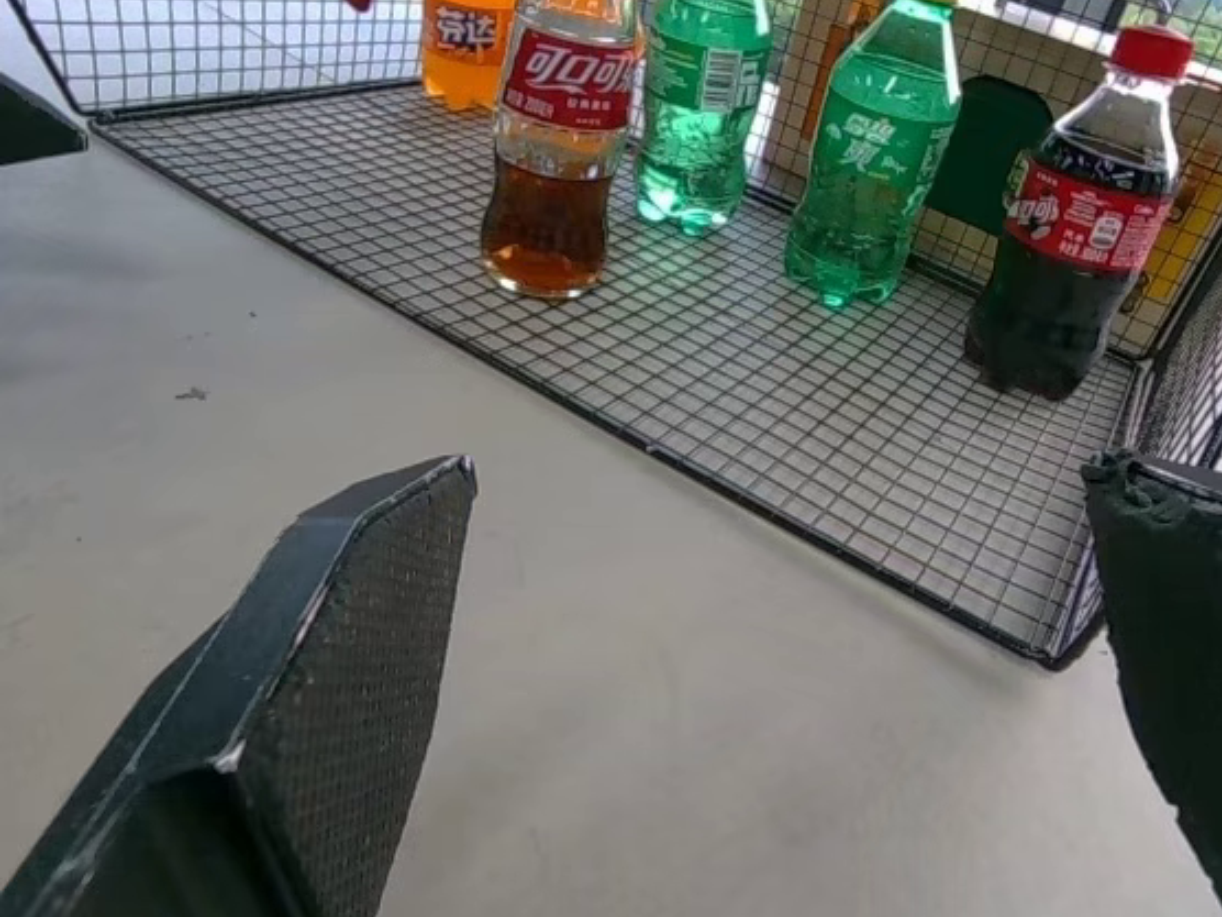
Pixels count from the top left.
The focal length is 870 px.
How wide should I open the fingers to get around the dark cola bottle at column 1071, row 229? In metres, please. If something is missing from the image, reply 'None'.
Around 0.064 m across.
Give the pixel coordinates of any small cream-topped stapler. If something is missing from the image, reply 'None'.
None
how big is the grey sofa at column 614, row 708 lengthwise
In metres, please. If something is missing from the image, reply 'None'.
None
